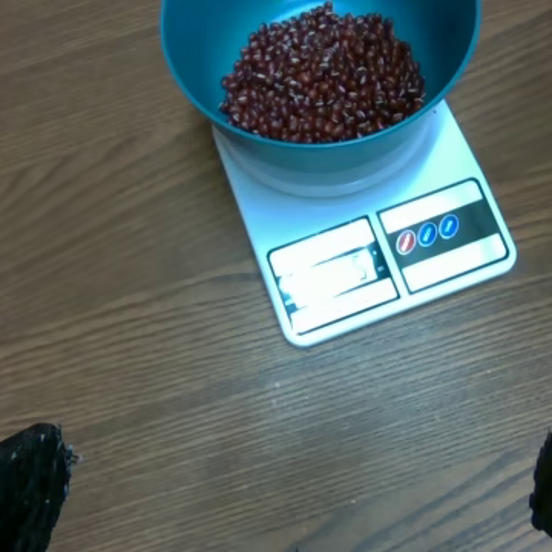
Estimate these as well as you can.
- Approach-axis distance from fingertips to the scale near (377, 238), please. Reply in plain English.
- Approx. 21.7 centimetres.
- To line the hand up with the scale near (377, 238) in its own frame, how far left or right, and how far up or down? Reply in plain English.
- Go 4.2 centimetres to the right and 4.2 centimetres down.
